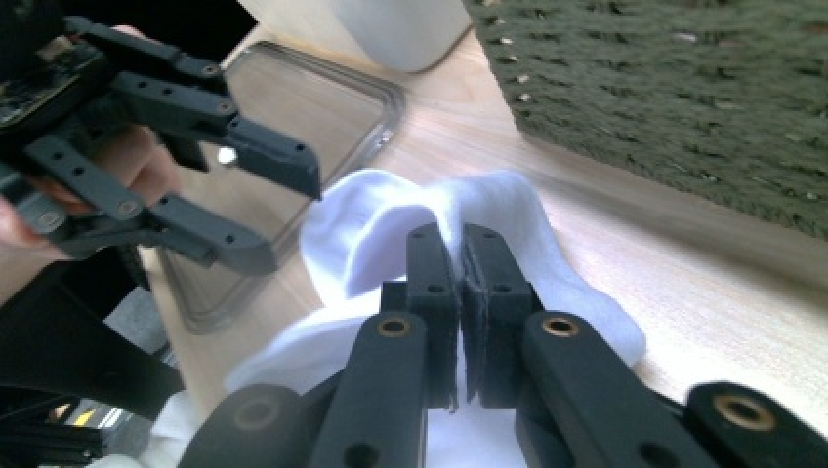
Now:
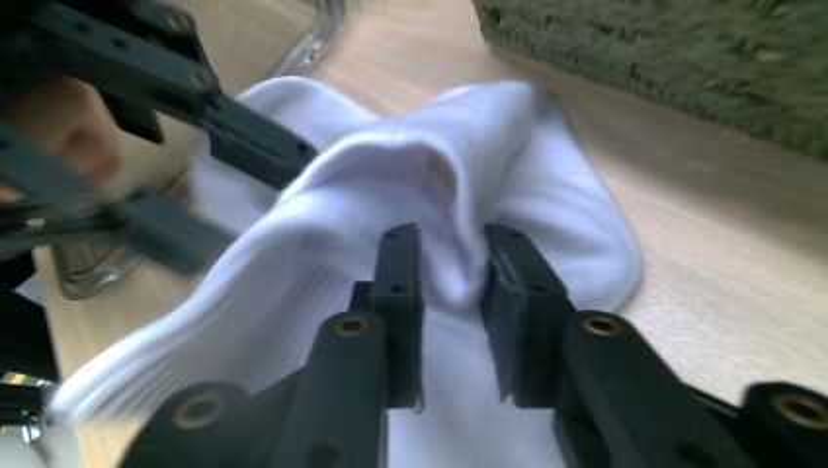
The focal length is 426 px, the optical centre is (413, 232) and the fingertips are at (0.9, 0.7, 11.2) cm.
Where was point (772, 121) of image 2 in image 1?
[728, 194]
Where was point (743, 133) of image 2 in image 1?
[711, 201]
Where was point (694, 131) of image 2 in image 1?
[677, 200]
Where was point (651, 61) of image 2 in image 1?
[640, 152]
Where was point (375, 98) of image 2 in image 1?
[433, 175]
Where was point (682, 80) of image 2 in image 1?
[664, 165]
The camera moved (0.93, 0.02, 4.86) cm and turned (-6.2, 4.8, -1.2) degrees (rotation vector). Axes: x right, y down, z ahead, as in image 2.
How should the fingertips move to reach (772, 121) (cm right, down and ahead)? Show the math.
Match in image 1: (728, 194)
Lens distortion: small
Without the rotation = (728, 194) rotated by (6.2, -4.8, 1.2) degrees = (681, 156)
Shift in x = 681 - 772 = -91 px
Pixels from centre = 681 - 413 = 268 px
Depth = (focal length · move right - pixels from centre · move ahead) / shift = (426 · 0.93 - 268 · 4.86) / (-91) = (396.18 - 1302.48) / (-91) = -906.3 / (-91) = 10.0 cm
Right of the camera = (x - centre x) · depth / focal length = (772 - 413) · 10.0 / 426 = 8.4 cm
Down from the camera = (y - centre y) · depth / focal length = (121 - 232) · 10.0 / 426 = -2.6 cm
Offset = (right, down, depth) - fingertips = (8.4, -2.6, 10.0) - (0.9, 0.7, 11.2) = (7.5, -3.3, -1.2) cm
If I closed now, would that point be between the fingertips? no
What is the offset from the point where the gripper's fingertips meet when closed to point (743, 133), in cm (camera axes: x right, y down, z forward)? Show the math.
Match in image 1: (711, 201)
Lens distortion: small
Without the rotation = (711, 201) rotated by (6.2, -4.8, 1.2) degrees = (665, 163)
Shift in x = 665 - 743 = -78 px
Pixels from centre = 665 - 413 = 252 px
Depth = (focal length · move right - pixels from centre · move ahead) / shift = (426 · 0.93 - 252 · 4.86) / (-78) = (396.18 - 1224.72) / (-78) = -828.54 / (-78) = 10.6 cm
Right of the camera = (x - centre x) · depth / focal length = (743 - 413) · 10.6 / 426 = 8.2 cm
Down from the camera = (y - centre y) · depth / focal length = (133 - 232) · 10.6 / 426 = -2.5 cm
Offset = (right, down, depth) - fingertips = (8.2, -2.5, 10.6) - (0.9, 0.7, 11.2) = (7.3, -3.2, -0.6) cm
If I closed now, would that point be between the fingertips? no
